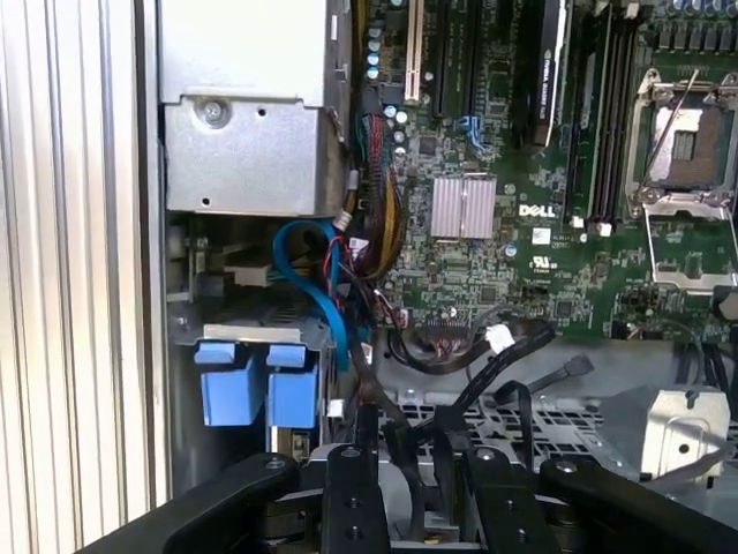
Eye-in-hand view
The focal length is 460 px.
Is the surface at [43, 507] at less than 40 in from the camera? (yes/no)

Yes.

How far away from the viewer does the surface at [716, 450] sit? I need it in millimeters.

260

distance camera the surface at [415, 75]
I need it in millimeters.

302

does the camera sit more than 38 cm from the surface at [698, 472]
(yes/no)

No.

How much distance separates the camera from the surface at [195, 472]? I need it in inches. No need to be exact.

10

